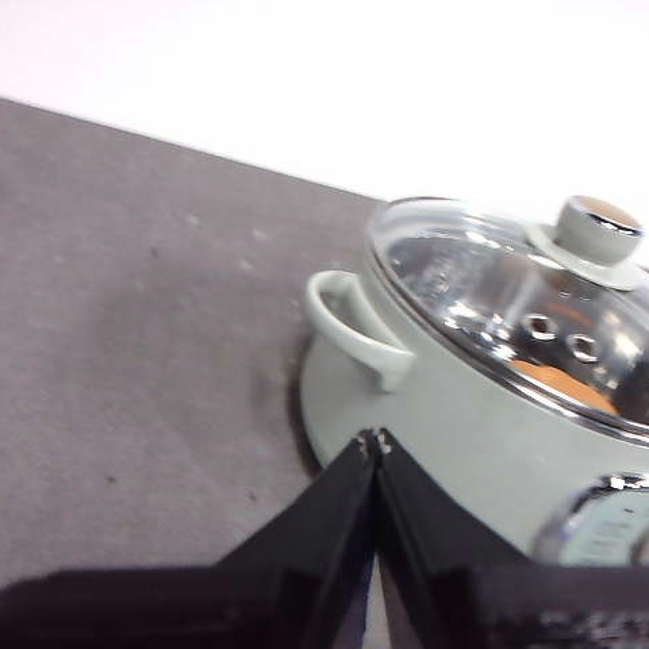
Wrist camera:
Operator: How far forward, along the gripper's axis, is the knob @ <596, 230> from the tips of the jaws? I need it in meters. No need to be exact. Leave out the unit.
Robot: 0.20
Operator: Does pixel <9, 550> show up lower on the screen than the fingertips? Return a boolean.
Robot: true
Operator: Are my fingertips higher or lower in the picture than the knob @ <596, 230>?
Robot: lower
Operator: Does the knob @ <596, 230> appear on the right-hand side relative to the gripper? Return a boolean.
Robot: true
